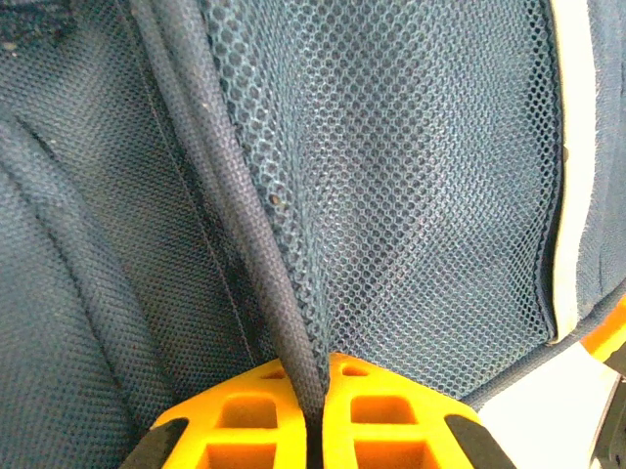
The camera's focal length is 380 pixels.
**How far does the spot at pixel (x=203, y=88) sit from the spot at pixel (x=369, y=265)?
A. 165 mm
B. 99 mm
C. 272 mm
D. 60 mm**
D. 60 mm

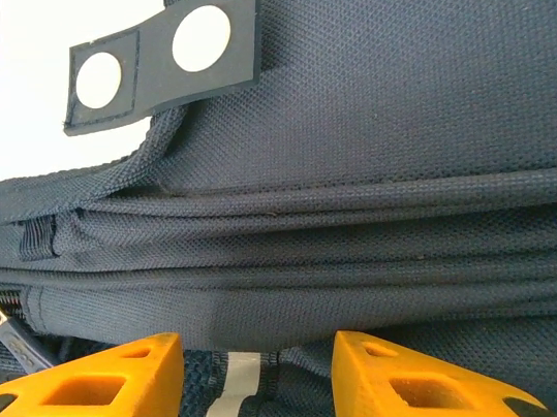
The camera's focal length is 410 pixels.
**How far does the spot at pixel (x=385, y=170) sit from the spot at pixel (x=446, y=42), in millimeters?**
25 mm

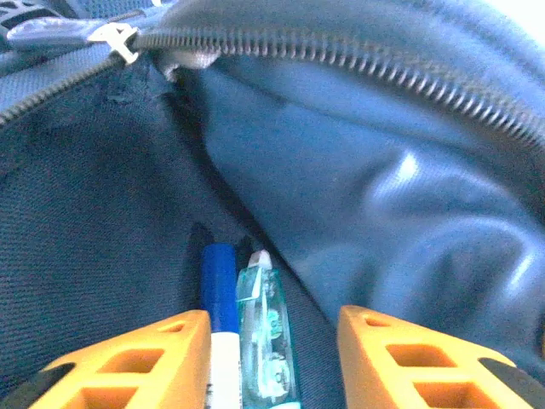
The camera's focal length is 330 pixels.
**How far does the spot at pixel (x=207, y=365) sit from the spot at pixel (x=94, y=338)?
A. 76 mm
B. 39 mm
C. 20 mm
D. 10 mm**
B. 39 mm

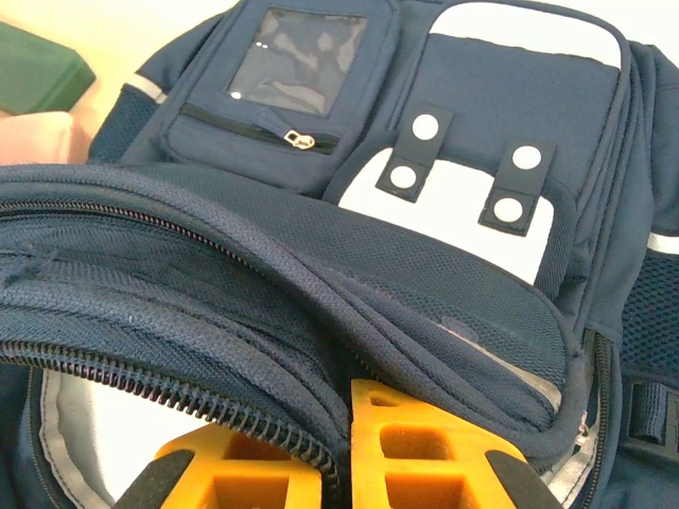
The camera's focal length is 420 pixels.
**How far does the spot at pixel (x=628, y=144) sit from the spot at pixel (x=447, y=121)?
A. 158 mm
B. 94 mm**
B. 94 mm

